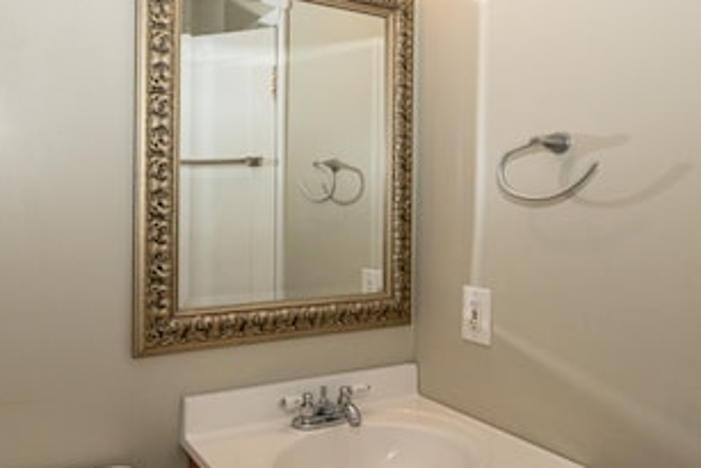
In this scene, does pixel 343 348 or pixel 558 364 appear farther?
pixel 343 348

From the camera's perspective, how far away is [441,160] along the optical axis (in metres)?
1.47

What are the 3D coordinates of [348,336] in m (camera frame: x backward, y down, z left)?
(-1.46, 0.25, 0.02)

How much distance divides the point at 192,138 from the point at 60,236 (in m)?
0.35

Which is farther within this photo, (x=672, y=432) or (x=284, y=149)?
(x=284, y=149)

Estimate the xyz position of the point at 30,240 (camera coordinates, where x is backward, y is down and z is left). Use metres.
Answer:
(-1.02, 0.01, 0.63)

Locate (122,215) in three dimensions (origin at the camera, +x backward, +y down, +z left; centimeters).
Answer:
(-112, -4, 49)

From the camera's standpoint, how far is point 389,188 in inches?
58.6

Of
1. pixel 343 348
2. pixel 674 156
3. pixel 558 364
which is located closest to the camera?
pixel 674 156

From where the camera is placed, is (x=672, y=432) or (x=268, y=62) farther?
(x=268, y=62)

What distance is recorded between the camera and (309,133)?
4.46 ft

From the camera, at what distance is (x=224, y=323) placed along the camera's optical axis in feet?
4.08

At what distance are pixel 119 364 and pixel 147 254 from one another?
0.78 feet

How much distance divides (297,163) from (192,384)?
0.57 m

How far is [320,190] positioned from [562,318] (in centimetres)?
60

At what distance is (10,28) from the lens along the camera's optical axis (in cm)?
97

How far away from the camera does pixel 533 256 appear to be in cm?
126

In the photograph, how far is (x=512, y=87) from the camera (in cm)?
128

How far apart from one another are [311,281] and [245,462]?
445 millimetres

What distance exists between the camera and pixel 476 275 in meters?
1.39

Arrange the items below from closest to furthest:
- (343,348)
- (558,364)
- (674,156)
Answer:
(674,156)
(558,364)
(343,348)

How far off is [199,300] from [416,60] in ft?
2.80

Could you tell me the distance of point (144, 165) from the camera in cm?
111
